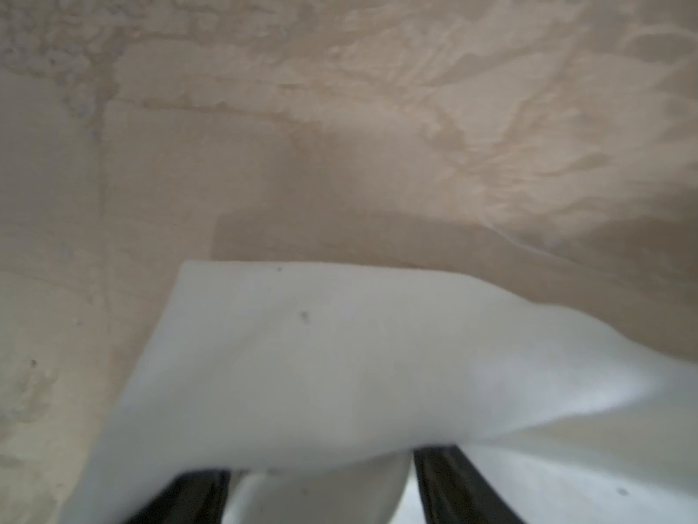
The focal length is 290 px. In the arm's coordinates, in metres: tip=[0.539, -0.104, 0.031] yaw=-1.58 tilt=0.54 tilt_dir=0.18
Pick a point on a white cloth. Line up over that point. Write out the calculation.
White cloth: at (571, 402)
Going straight down, the gripper lands at: (321, 409)
Gap right in the picture ≈ 0.079 m
Gap up in the picture ≈ 0.008 m
Picture right, in the arm's axes = (cos(yaw), sin(yaw)) = (cos(-1.58), sin(-1.58)) = (-0.009, -1.000)
Picture up, in the arm's axes = (-sin(yaw), cos(yaw)) = (1.000, -0.009)
Move = gap right × picture right + gap up × picture up = 0.079 × (-0.009, -1.000) + 0.008 × (1.000, -0.009) = (0.007, -0.079) m
Target = tip + move = (0.539, -0.104) + (0.007, -0.079) = (0.546, -0.183) m
Length of the move = √(0.007² + (-0.079)²) = 0.079 m
Lined up already (within 0.02 m)? 0.079 ≥ 0.02, so no
